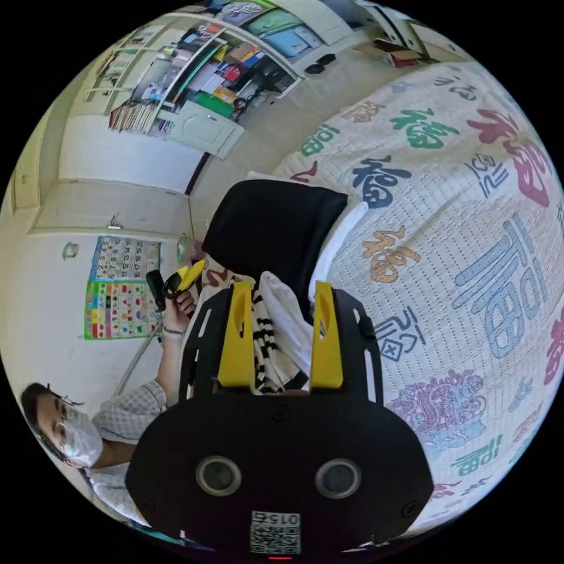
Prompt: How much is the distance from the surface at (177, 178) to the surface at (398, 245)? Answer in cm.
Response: around 274.6 cm

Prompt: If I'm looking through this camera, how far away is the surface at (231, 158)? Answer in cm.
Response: around 136.2 cm

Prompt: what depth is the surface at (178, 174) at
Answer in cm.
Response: around 176.4 cm

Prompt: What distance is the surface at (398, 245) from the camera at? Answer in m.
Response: around 0.159 m

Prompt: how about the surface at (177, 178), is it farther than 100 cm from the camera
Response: yes

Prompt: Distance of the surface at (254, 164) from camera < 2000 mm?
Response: yes

